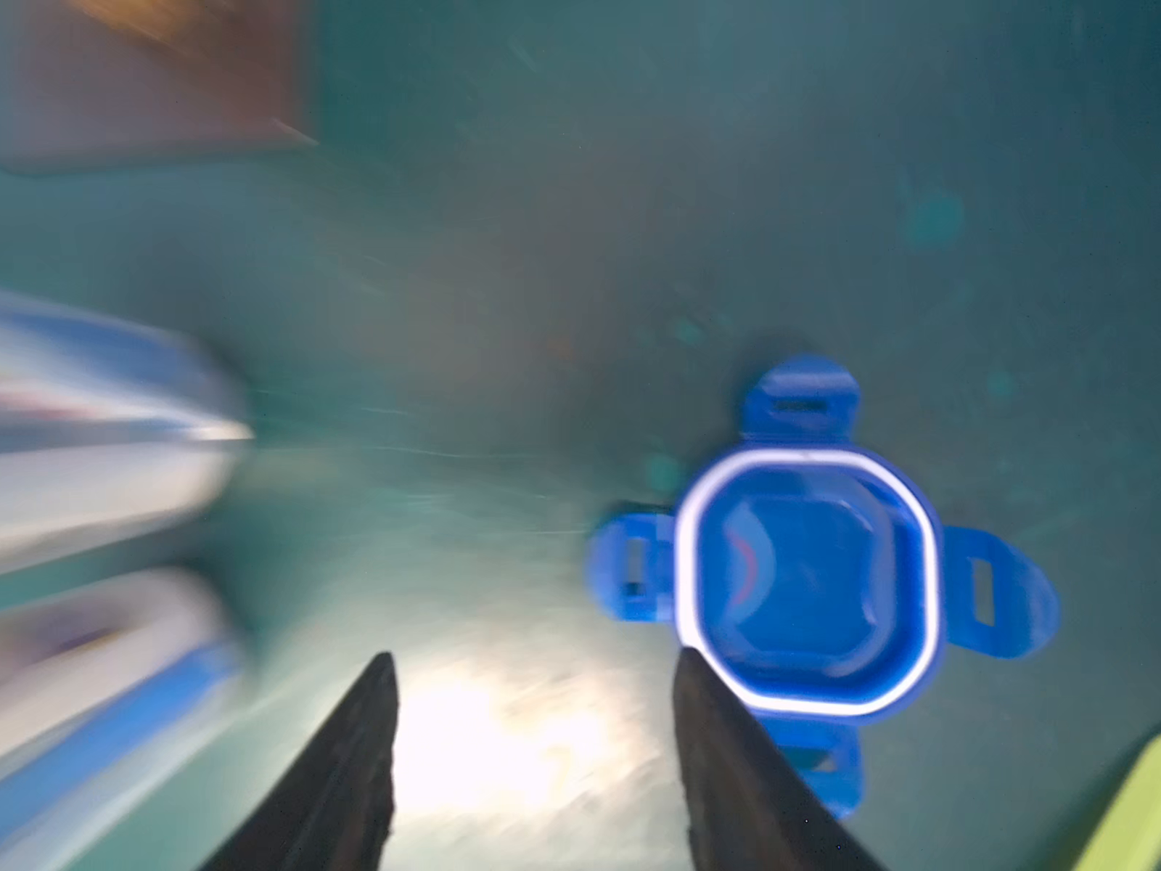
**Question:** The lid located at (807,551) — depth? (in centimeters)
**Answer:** about 16.9 centimeters

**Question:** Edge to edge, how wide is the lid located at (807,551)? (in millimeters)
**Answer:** about 84 millimeters

